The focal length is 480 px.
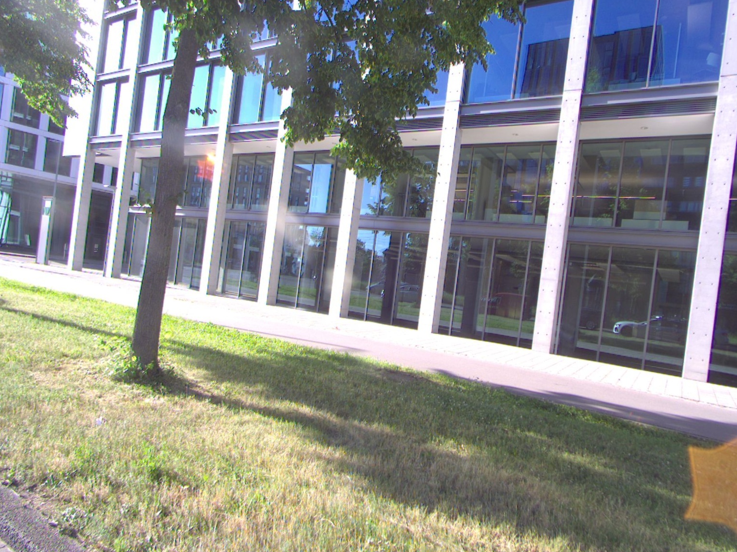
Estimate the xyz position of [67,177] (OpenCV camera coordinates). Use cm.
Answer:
(-2737, -862, 4550)

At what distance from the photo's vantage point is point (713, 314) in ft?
36.3

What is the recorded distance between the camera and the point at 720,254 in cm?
1108

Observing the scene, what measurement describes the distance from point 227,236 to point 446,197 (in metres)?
15.5

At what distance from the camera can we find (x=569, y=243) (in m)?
14.9

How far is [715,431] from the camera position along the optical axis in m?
6.65

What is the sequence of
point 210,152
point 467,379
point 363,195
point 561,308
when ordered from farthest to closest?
point 210,152 > point 363,195 > point 561,308 > point 467,379

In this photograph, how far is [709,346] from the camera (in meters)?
11.1

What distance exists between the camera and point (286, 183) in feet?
64.9

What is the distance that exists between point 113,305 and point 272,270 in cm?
650

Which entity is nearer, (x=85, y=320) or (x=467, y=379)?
(x=467, y=379)

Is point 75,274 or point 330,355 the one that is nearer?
point 330,355

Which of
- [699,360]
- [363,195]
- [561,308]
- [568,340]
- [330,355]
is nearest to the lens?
[330,355]

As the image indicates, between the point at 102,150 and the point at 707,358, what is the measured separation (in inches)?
1174

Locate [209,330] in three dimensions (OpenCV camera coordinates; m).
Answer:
(-3.51, 1.18, 10.80)

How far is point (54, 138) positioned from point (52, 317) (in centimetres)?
4330

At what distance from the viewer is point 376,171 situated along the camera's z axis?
673cm

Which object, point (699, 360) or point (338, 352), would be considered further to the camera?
point (699, 360)

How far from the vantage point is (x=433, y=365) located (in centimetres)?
962

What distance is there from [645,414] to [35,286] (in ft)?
62.6

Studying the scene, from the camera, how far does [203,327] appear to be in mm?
11195

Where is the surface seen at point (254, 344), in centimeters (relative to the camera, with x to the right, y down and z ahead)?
(-229, 134, 978)

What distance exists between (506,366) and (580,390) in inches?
79.5
